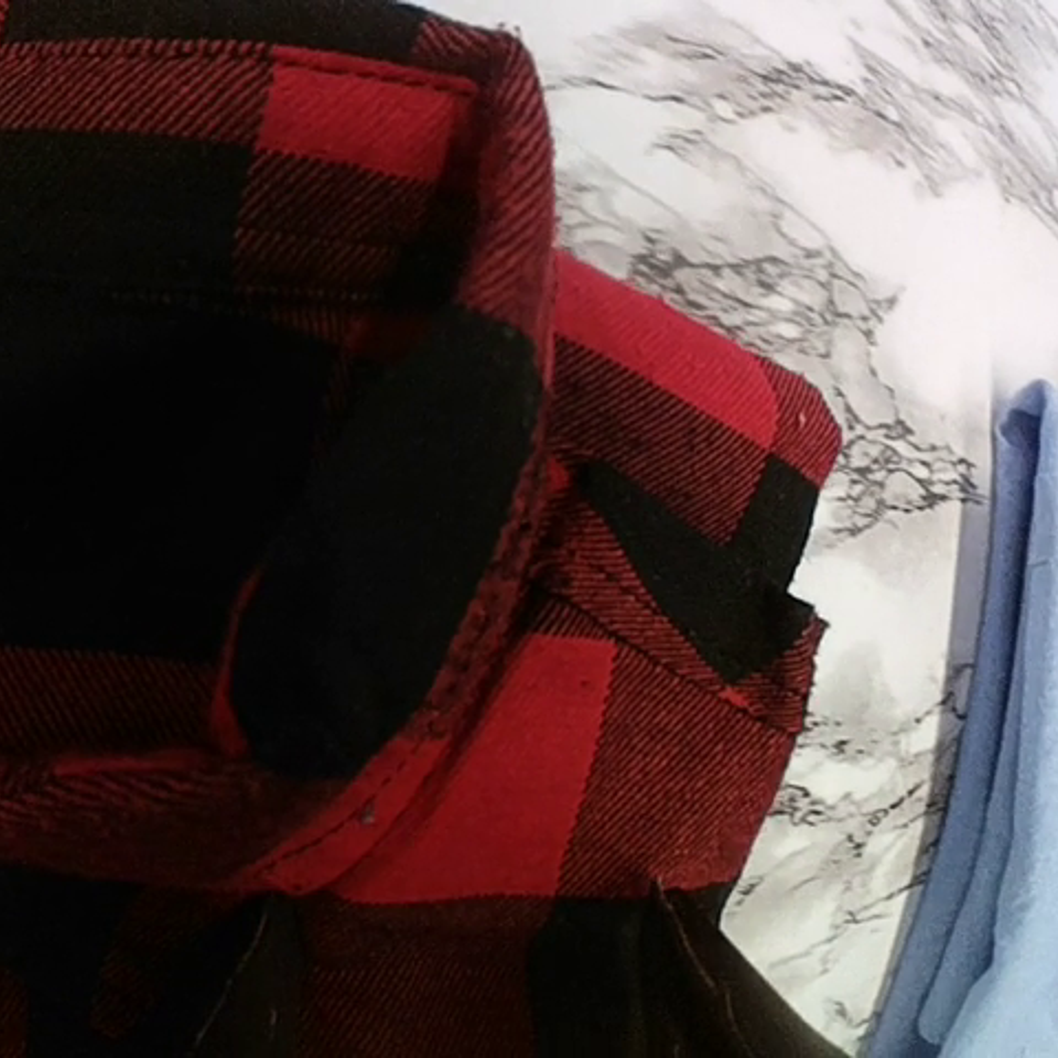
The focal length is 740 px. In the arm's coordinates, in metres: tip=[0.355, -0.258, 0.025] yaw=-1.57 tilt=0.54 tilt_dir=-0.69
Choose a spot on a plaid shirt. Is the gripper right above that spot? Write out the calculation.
Plaid shirt: at (296, 662)
Where the gripper would land: (470, 930)
Gap right in the image ~ -0.021 m
Gap up in the image ~ 0.042 m
Image right, in the arm's axes = (cos(yaw), sin(yaw)) = (cos(-1.57), sin(-1.57)) = (0.001, -1.000)
Image up, in the arm's axes = (-sin(yaw), cos(yaw)) = (1.000, 0.001)
Move = gap right * image right + gap up * image up = -0.021 * (0.001, -1.000) + 0.042 * (1.000, 0.001) = (0.042, 0.021) m
Target = tip + move = (0.355, -0.258) + (0.042, 0.021) = (0.397, -0.237) m
Length of the move = sqrt(0.042**2 + 0.021**2) = 0.047 m
Lined up (within 0.02 m)? 0.047 >= 0.02, so no
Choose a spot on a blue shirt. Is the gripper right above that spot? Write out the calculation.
Blue shirt: at (1030, 946)
Where the gripper would land: (470, 930)
Gap right in the image ~ 0.141 m
Gap up in the image ~ -0.049 m
Image right, in the arm's axes = (cos(yaw), sin(yaw)) = (cos(-1.57), sin(-1.57)) = (0.001, -1.000)
Image up, in the arm's axes = (-sin(yaw), cos(yaw)) = (1.000, 0.001)
Move = gap right * image right + gap up * image up = 0.141 * (0.001, -1.000) + (-0.049) * (1.000, 0.001) = (-0.049, -0.141) m
Target = tip + move = (0.355, -0.258) + (-0.049, -0.141) = (0.306, -0.399) m
Length of the move = sqrt((-0.049)**2 + (-0.141)**2) = 0.149 m
Lined up (within 0.02 m)? 0.149 >= 0.02, so no
